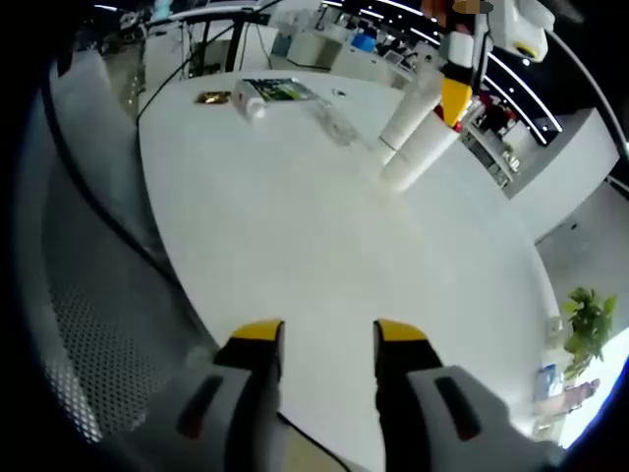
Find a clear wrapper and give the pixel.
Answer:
(334,120)

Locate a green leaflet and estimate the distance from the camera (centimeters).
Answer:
(281,92), 34.5 centimeters

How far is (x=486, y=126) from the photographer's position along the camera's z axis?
8.456ft

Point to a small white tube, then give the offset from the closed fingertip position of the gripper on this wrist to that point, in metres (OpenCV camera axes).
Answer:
[248,101], offset (-0.133, -0.255, 0.129)

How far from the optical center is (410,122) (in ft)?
0.87

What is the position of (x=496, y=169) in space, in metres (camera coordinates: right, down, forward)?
(2.249, -0.816, 1.955)

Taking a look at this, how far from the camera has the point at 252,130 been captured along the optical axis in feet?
0.83

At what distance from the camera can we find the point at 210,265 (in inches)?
5.91

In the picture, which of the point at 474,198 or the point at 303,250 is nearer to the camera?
the point at 303,250

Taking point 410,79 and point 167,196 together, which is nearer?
point 167,196

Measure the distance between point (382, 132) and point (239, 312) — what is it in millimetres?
329

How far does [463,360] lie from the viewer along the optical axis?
0.19 metres

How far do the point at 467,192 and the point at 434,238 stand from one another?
11.65 inches

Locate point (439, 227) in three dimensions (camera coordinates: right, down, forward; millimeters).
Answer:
(184, -6, 302)

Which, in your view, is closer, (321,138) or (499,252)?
(321,138)

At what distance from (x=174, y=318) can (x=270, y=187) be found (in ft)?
0.53

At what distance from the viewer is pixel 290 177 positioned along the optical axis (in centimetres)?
23.3

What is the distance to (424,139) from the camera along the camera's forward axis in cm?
19.1

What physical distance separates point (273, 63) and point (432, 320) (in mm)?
3880

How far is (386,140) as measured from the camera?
1.002 ft

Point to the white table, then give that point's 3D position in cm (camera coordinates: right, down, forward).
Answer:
(325, 247), at (-0.1, 1.6, 20.2)
